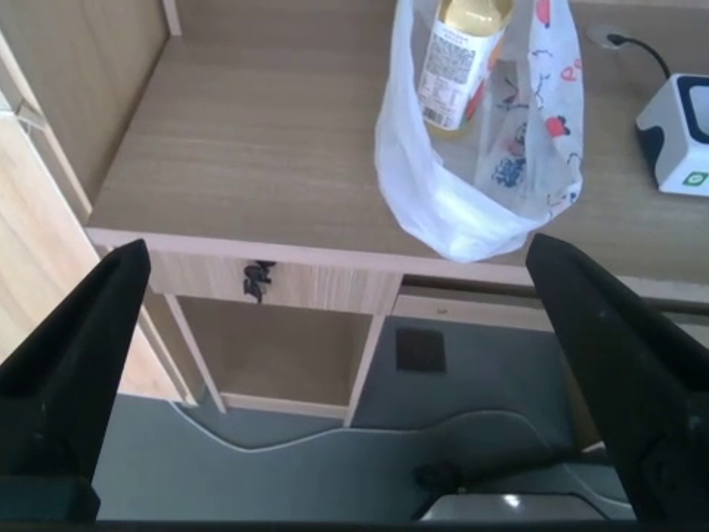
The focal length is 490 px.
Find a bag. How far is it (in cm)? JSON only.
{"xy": [440, 179], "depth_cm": 39.0}
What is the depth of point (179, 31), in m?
0.664
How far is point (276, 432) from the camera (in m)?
1.098
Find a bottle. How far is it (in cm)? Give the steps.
Location: (470, 24)
Endpoints: (427, 54), (489, 72)
Apparent span = sqrt((489 - 427)^2 + (72 - 54)^2) = 65 px
Physical span: about 6.4 cm
Depth = focal length * physical span / apparent span = 490 * 6.4 / 65 = 48.2 cm
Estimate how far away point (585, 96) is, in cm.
60.1
